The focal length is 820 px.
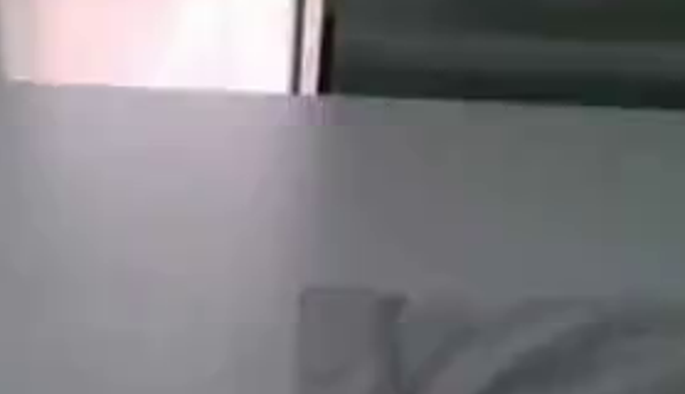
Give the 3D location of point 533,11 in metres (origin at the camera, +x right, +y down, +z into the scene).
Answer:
(0.308, -0.305, 1.410)

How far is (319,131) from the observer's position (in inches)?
21.33

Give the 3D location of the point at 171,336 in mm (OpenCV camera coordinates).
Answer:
(-63, 51, 293)

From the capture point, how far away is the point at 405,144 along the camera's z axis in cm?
52.8

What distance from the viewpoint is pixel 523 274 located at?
0.37m

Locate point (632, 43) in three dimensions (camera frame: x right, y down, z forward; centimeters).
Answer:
(40.3, -21.6, 122.8)

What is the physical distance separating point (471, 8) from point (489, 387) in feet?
3.85

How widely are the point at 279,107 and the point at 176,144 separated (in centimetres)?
11.2

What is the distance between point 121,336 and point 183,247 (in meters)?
0.08

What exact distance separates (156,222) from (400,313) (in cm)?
13.1

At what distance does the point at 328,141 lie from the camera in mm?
521

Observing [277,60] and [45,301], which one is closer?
[45,301]

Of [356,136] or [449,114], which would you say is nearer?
[356,136]

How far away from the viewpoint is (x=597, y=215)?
17.43 inches

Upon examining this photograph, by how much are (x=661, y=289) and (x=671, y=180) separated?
154mm

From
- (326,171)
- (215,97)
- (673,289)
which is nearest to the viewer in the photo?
(673,289)

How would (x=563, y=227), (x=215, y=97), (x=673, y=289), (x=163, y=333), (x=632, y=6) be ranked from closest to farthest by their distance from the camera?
(x=163, y=333), (x=673, y=289), (x=563, y=227), (x=215, y=97), (x=632, y=6)

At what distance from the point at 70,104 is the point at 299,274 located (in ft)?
0.94

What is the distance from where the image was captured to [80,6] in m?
1.68

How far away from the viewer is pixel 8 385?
253mm

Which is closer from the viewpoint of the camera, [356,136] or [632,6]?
[356,136]

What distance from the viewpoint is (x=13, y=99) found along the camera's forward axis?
0.56m

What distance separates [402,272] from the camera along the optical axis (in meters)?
0.36
